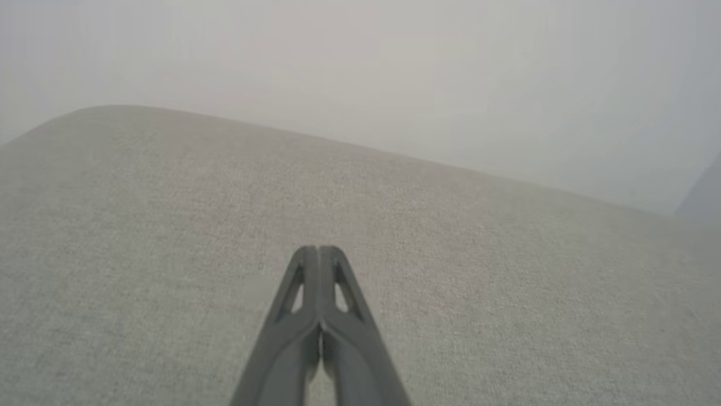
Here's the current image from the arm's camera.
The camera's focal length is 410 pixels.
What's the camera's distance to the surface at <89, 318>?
20.7 centimetres
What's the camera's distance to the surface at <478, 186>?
39.0 centimetres
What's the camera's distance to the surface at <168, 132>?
38.8 centimetres
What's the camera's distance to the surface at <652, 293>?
31.2 centimetres
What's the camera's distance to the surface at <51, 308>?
20.6 centimetres
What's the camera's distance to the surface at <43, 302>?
20.8 centimetres
